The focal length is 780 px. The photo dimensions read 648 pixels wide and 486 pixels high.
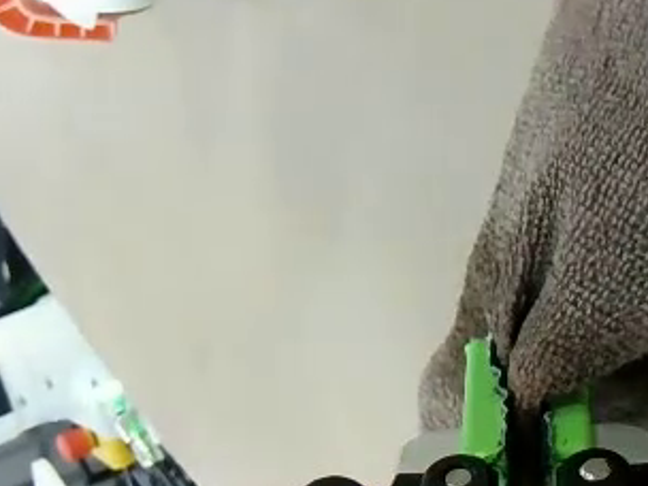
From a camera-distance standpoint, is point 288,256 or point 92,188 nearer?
point 288,256

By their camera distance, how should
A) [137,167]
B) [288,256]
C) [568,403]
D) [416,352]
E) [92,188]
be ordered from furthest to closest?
[92,188]
[137,167]
[288,256]
[416,352]
[568,403]

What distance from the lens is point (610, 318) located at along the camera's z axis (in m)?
0.123

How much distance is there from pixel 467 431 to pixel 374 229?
6.18 inches

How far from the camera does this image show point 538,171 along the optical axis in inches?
5.31

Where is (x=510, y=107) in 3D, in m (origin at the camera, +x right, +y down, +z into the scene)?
(0.051, -0.037, 0.208)

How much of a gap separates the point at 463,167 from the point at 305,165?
0.248ft

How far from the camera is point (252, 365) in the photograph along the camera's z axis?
0.366 meters

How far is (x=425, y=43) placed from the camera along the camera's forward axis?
0.737ft

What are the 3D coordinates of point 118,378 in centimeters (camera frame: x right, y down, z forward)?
(-14.2, 9.5, 52.2)

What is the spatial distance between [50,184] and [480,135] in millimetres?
372

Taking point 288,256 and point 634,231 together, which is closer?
point 634,231

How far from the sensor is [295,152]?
0.288 metres

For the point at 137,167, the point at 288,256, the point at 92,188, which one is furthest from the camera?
the point at 92,188

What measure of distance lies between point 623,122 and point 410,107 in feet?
0.387

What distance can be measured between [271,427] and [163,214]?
0.118m

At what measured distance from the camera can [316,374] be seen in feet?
1.068

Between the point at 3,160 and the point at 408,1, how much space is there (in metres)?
0.457

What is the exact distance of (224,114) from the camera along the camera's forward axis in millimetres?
317

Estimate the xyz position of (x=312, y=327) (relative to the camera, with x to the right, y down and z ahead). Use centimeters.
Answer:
(-0.5, 3.4, 31.6)

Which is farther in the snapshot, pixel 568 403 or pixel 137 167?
pixel 137 167

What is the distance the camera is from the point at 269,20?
0.903ft

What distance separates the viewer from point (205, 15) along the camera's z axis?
30.5cm
